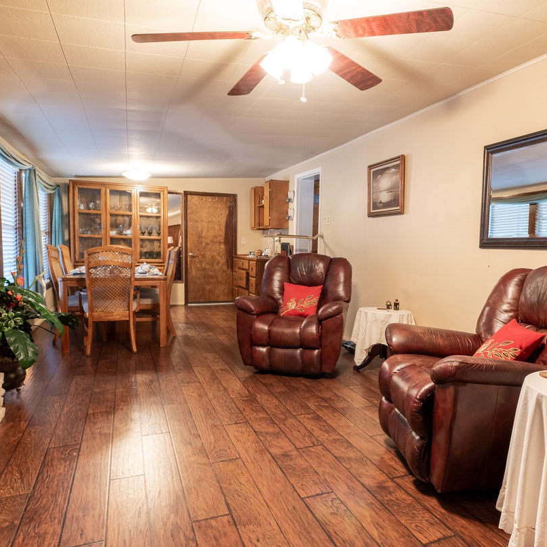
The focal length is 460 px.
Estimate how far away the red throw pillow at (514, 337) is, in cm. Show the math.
Edges: (473, 356), (545, 335)
True span: about 36.2 cm
Span in pixels = sqrt((545 - 473)^2 + (356 - 335)^2) = 75 px
Depth = focal length * true span / span in pixels = 460 * 36.2 / 75 = 222.0 cm
